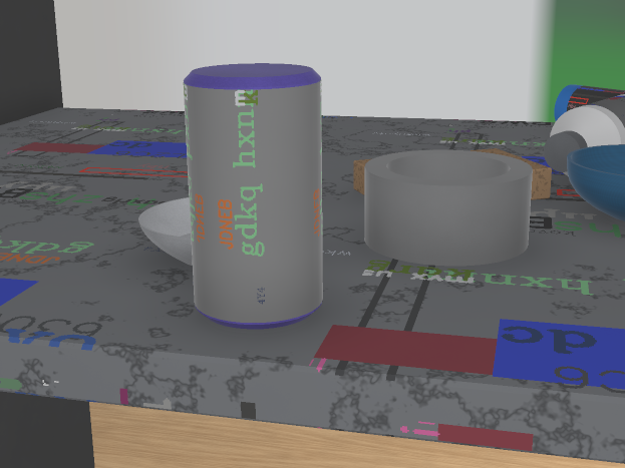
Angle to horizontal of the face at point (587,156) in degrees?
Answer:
84
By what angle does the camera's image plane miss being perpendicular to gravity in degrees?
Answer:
73
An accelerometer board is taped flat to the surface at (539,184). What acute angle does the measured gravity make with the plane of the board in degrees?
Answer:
0
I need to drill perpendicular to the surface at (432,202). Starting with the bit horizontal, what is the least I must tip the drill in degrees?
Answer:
0
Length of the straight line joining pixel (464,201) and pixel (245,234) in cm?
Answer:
15.3
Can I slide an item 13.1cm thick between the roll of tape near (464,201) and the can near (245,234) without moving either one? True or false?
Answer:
false
